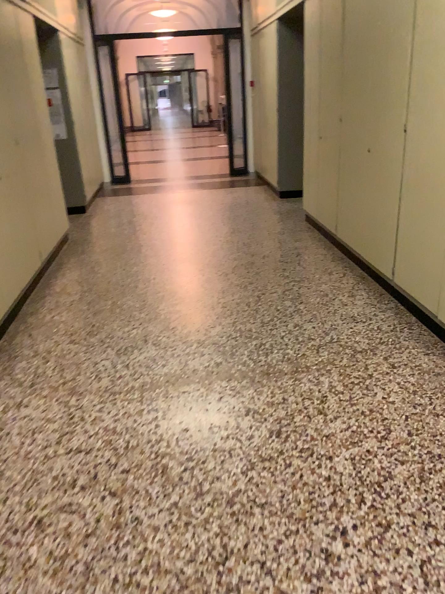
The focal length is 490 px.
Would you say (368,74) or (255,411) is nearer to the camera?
(255,411)

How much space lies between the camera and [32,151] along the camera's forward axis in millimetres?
3936

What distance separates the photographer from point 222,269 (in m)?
4.23

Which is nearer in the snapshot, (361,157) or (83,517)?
(83,517)

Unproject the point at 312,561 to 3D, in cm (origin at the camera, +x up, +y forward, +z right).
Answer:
(-88, 160, 30)

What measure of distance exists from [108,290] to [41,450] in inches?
74.5

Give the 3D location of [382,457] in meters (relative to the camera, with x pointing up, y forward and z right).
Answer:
(-0.68, 2.01, 0.66)

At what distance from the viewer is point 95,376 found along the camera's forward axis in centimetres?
274

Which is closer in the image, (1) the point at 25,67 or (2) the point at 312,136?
(1) the point at 25,67

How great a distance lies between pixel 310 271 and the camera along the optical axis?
4.08m

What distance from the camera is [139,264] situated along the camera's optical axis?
4441 millimetres

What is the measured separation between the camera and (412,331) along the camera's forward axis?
299 cm

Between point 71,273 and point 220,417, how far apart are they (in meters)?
2.45

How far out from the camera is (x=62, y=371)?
280 cm

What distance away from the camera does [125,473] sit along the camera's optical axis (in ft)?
6.59

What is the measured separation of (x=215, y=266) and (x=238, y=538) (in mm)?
2806

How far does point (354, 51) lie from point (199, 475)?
333cm

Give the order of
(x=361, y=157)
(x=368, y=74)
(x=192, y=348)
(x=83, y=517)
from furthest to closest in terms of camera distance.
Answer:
(x=361, y=157)
(x=368, y=74)
(x=192, y=348)
(x=83, y=517)

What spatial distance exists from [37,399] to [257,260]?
7.86 feet

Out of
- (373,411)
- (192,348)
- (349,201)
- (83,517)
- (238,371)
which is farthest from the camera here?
(349,201)

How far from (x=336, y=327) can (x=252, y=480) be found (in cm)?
144

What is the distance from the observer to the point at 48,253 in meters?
4.33

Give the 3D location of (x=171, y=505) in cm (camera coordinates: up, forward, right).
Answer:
(-80, 184, -19)
